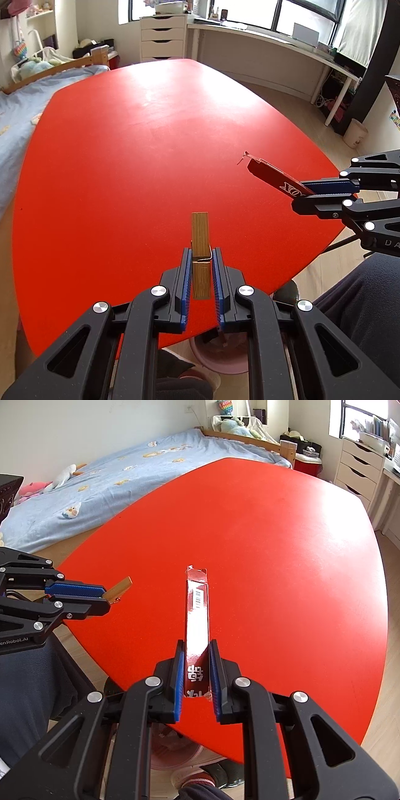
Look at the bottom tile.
Find the distance between the clothespin at <120, 586> and the camera. (Unit: inches) Number only.
6.3
In terms of distance from the camera, by what margin does the point at <122, 527> exceed the table at <272, 560>? (Unit: inches) Number only.
3.0
Camera-to-long red snack wrapper at <196, 612> range? (Unit: inches) Number only.
4.9
how far away is the point at <257, 581> from the camera in this shot
(Unit: inches) Number only.
8.8
what is distance of the point at <59, 690> to the camera
(Unit: inches) Number only.
9.0
